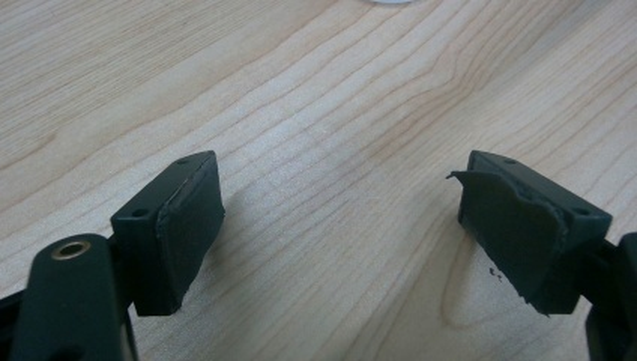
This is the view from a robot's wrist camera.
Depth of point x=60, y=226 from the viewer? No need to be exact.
The z-distance from the camera to point x=60, y=226 is 104 mm.
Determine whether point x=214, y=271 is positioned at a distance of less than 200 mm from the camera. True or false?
True
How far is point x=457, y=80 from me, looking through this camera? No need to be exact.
From the viewpoint of this photo, point x=457, y=80 is 130 mm away.
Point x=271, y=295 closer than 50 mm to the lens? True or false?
False
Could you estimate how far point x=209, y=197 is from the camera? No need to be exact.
Measured from the camera, point x=209, y=197 is 88 mm away.
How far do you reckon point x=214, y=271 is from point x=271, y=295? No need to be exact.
Point x=214, y=271 and point x=271, y=295 sit about 19 mm from each other.
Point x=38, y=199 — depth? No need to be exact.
Point x=38, y=199 lies at roughly 108 mm from the camera.
